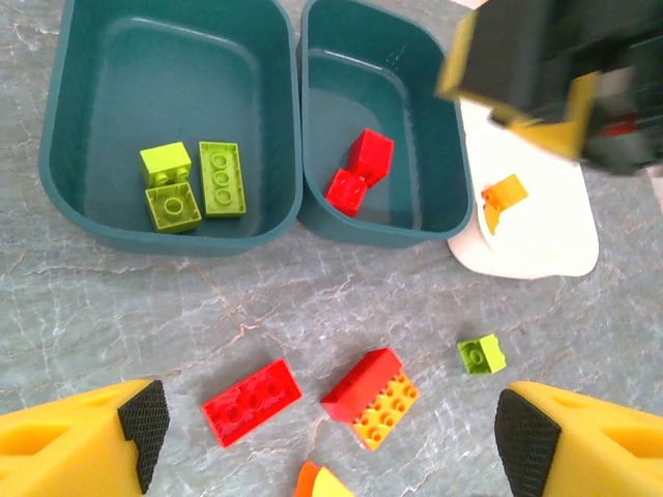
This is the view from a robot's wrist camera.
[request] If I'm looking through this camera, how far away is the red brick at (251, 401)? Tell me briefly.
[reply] The camera is 28.2 centimetres from the red brick at (251, 401).
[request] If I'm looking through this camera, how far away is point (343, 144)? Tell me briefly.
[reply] The camera is 41.1 centimetres from point (343, 144).
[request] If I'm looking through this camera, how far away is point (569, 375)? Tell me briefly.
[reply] The camera is 43.9 centimetres from point (569, 375).
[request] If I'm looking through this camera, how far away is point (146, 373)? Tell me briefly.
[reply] The camera is 28.0 centimetres from point (146, 373).
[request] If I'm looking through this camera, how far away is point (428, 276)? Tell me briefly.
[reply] The camera is 40.4 centimetres from point (428, 276).
